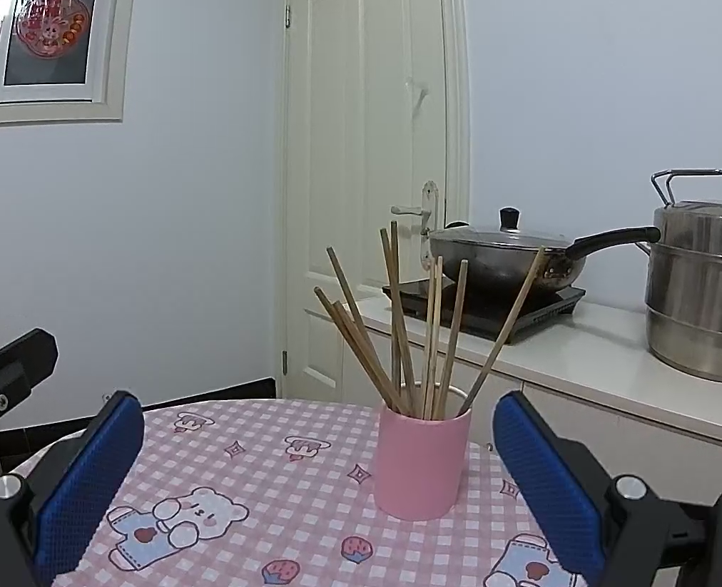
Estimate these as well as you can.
In this photo, of the spot at pixel x=601, y=32 and the spot at pixel x=179, y=521, the more distant one is the spot at pixel x=601, y=32.
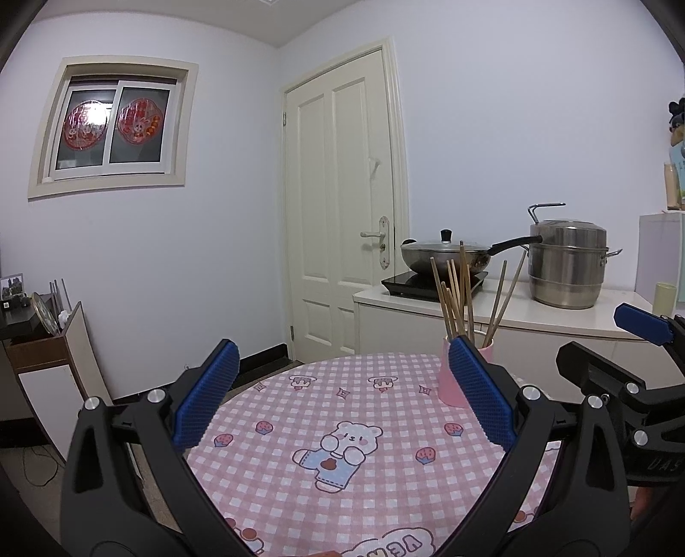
In this photo, of the spot at pixel x=270, y=58 and the spot at pixel x=160, y=333, the more distant one is the spot at pixel x=270, y=58.
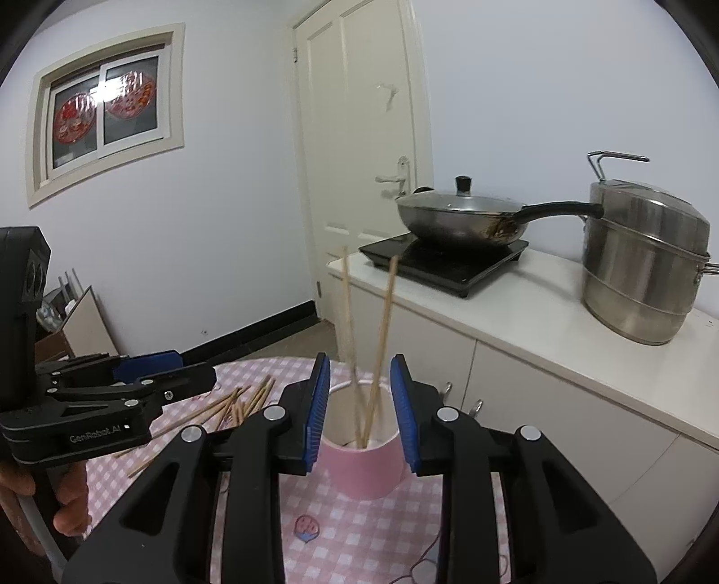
In this photo, of the spot at pixel x=556, y=287 and the spot at pixel x=428, y=170, the more distant one is the spot at pixel x=428, y=170.
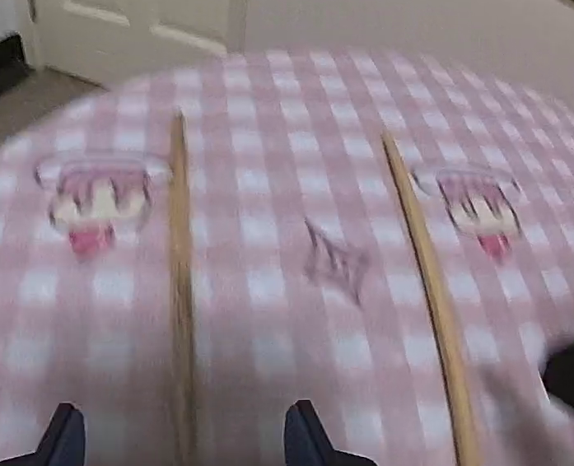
In this photo, of the spot at pixel x=549, y=402 and the spot at pixel x=121, y=6, the more distant one is the spot at pixel x=121, y=6.
